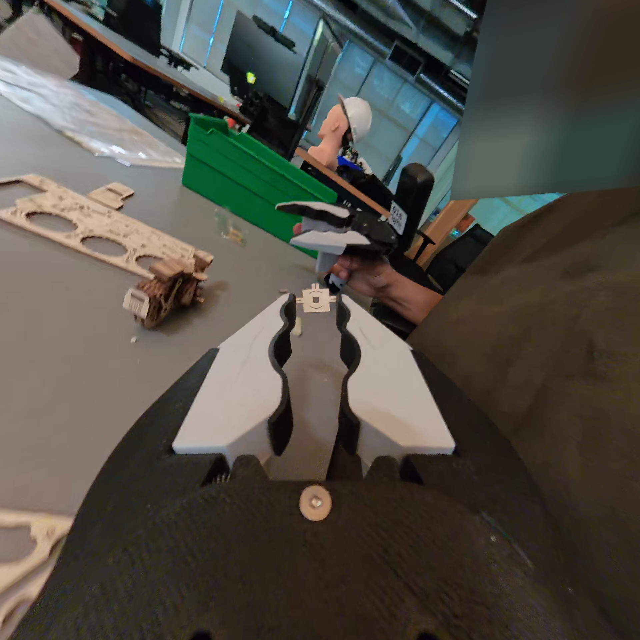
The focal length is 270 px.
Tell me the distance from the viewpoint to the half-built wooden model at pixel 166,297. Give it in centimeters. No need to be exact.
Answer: roughly 20 centimeters
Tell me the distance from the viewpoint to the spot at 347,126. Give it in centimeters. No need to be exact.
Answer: roughly 151 centimeters
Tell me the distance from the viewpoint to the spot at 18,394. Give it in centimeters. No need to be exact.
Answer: roughly 14 centimeters
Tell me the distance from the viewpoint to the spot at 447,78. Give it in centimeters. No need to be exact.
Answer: roughly 478 centimeters
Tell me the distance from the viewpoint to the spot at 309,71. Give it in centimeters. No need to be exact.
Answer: roughly 103 centimeters
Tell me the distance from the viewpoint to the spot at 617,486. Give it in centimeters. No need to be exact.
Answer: roughly 13 centimeters
